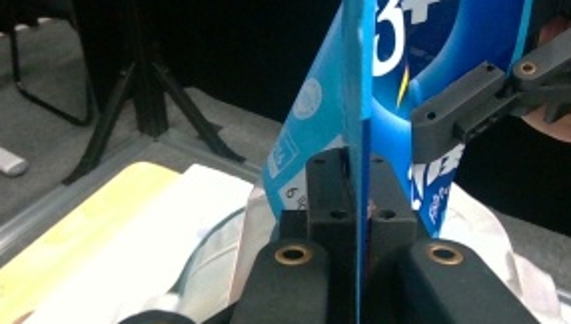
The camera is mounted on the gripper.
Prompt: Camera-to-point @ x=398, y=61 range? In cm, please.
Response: 12.2

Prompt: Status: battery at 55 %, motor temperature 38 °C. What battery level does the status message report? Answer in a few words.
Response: 55 %

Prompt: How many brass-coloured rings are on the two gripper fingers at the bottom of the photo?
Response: Two

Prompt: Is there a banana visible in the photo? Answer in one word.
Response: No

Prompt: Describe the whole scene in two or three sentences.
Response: Black gripper fingers in the foreground hold the edge of a shiny blue package with white printing, while another dark gripper touches it from the right. Below are pale, partly see-through items and a yellow surface beside a white one. Behind them are a grey floor and dark furniture legs.

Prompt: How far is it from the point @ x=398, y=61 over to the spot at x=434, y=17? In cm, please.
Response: 3.3

